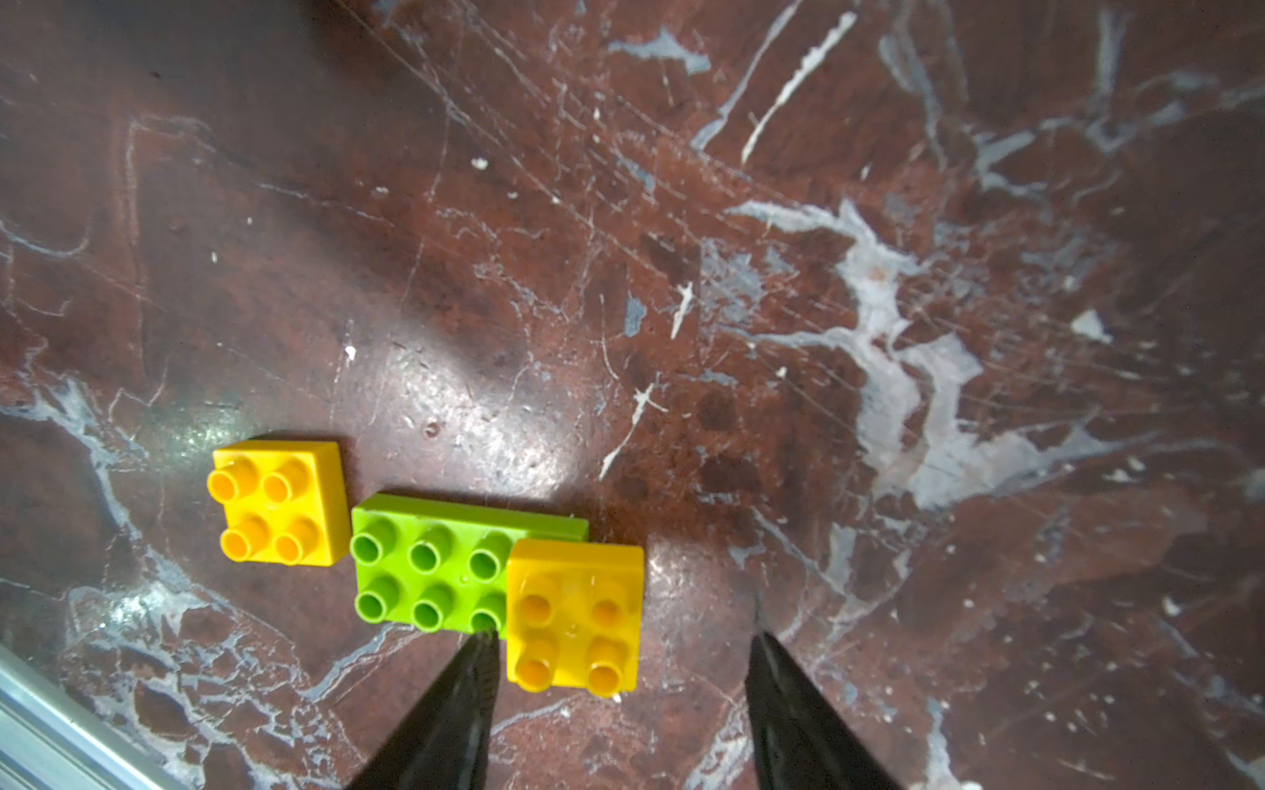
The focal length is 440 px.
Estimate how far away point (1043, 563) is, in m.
0.107
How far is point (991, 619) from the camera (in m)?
0.111
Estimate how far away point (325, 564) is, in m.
0.125
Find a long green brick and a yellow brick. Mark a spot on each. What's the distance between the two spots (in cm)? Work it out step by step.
Long green brick: at (437, 569), depth ≈ 11.5 cm
Yellow brick: at (574, 617), depth ≈ 10.2 cm
Offset in the image plane ≈ 3.7 cm
Depth offset = 11.5 - 10.2 = 1.3 cm
Distance = √(offset in the image plane² + depth offset²) = √(3.7² + 1.3²) = 3.9 cm
